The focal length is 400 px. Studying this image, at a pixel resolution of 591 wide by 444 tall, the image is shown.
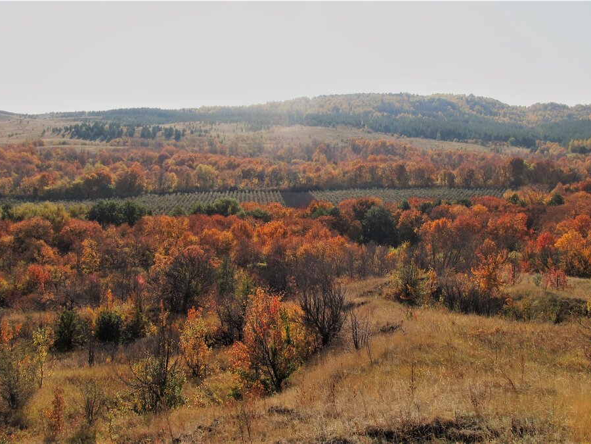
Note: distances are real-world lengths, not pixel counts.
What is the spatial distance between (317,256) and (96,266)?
32.7 meters

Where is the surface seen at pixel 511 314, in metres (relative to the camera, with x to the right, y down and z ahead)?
(14.35, 6.11, 25.78)

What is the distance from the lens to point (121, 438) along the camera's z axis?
42.3 feet

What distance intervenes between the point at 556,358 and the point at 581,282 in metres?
17.8

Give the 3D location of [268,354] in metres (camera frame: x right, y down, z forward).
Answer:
(-1.09, 5.41, 16.24)

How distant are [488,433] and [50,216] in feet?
257

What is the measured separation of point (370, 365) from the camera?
15.6m

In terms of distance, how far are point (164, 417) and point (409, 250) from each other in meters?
45.9

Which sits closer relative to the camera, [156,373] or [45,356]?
[156,373]

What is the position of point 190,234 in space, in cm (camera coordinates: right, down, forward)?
(-1657, 202, 6392)

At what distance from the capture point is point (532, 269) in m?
43.3

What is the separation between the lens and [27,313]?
39.6 m

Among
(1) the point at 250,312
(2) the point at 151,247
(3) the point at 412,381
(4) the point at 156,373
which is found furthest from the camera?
(2) the point at 151,247

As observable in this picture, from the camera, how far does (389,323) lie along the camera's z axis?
2150 centimetres

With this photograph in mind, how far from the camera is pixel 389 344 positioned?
17.4 m

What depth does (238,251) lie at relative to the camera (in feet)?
193

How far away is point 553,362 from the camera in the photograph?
14473mm

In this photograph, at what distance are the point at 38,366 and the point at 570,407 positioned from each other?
2328 cm

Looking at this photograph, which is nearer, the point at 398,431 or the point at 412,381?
the point at 398,431

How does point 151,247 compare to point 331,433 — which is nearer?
point 331,433

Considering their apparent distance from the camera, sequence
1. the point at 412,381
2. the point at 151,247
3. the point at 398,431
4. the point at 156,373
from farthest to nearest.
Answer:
1. the point at 151,247
2. the point at 156,373
3. the point at 412,381
4. the point at 398,431

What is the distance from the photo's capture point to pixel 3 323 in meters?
30.0

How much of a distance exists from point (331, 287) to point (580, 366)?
1108 cm
